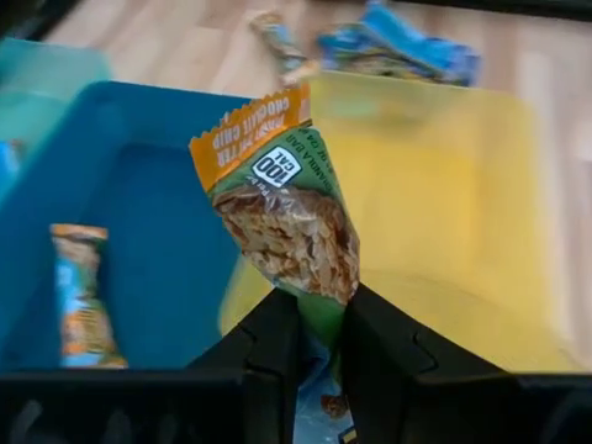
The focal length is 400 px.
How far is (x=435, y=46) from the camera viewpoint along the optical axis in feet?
1.353

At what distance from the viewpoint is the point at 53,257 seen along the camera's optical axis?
331 millimetres

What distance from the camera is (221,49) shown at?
48.2cm

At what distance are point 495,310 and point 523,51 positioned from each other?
0.334m

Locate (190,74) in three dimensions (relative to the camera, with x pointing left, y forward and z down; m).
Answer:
(0.123, 0.460, -0.171)

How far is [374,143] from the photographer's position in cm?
39.1

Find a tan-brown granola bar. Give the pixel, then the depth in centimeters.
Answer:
[284,202], 8.6 centimeters

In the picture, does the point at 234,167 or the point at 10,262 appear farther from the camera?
the point at 10,262

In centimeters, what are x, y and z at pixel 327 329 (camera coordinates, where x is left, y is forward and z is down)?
(-0.7, 8.7, 2.4)

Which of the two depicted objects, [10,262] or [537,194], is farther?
[537,194]

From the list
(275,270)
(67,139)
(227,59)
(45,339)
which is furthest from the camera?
(227,59)

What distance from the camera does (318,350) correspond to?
89mm

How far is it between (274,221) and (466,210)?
30.5cm

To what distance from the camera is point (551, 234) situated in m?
0.336

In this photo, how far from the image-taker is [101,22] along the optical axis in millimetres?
518

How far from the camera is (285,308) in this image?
83mm

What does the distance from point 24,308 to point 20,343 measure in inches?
1.10

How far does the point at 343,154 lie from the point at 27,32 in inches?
17.25
